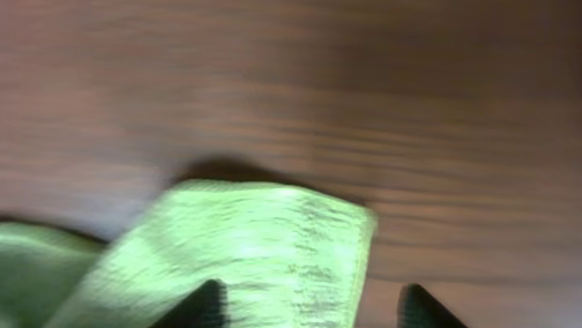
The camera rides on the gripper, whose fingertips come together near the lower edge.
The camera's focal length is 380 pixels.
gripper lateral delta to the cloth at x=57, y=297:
Left: 106 mm.
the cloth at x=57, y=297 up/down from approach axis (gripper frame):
Down: 39 mm.
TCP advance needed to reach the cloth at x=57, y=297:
46 mm.
